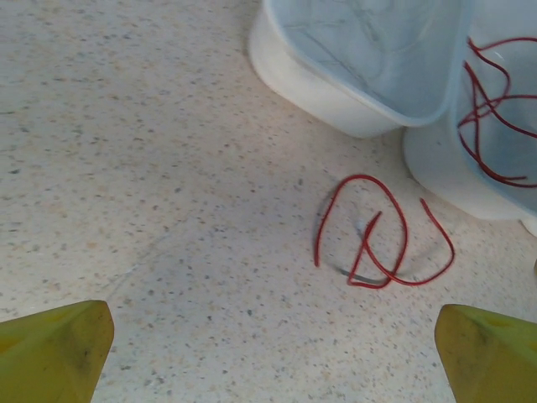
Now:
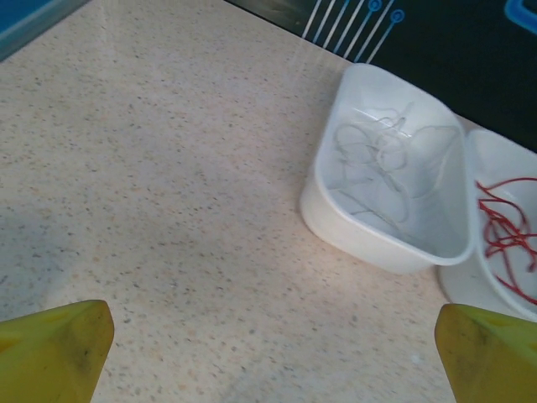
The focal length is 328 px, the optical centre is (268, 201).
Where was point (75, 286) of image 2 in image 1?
out of view
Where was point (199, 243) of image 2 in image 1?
[111, 83]
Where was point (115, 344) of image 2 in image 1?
[1, 198]
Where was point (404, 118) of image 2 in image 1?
out of view
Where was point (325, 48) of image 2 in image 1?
out of view
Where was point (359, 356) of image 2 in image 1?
[300, 220]
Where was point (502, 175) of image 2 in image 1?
[500, 32]
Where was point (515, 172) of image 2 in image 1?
[518, 28]
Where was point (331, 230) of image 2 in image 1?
[282, 76]
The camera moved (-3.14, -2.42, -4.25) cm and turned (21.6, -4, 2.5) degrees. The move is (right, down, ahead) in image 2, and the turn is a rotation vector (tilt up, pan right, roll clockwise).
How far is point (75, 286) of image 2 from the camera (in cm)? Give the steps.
Match in image 1: out of view, so can't triangulate
Depth by eye ≈ 23.0 cm
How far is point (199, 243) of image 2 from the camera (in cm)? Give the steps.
Match in image 1: (111, 83)
Lens distortion: small
Corrected for the turn = (111, 83) rotated by (-21.6, 4, -2.5) degrees = (144, 219)
Parallax in x = 144 - 199 = -55 px
Pixels from centre = 144 - 268 = -124 px
Depth = (focal length * move right - pixels from centre * move ahead) / parallax = (328 * (-3.14) - (-124) * (-4.25)) / (-55) = (-1029.92 - 527) / (-55) = -1556.92 / (-55) = 28.3 cm
